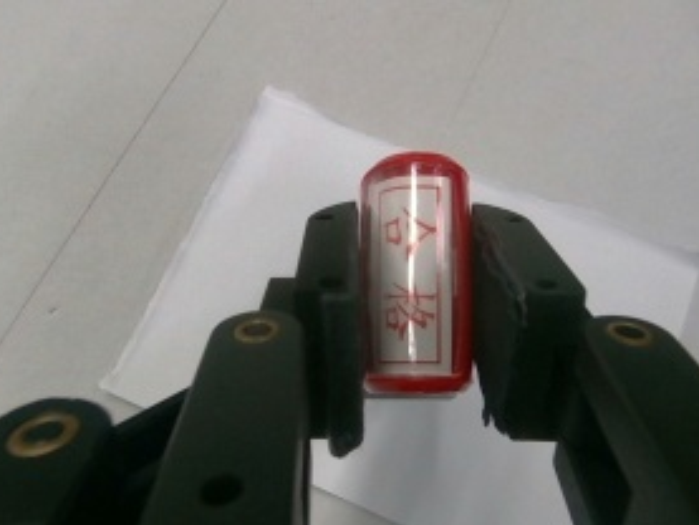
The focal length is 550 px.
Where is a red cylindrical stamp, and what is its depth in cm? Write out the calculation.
Position in the image: (415, 271)
Opposite edges: (412, 152), (418, 392)
Apparent span = sqrt((418 - 412)**2 + (392 - 152)**2) = 240 px
True span ~ 4.7 cm
Depth = focal length * true span / apparent span = 550 * 4.7 / 240 = 10.8 cm
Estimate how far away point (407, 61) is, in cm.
19.2
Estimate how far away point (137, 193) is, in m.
0.174
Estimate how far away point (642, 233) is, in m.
0.180
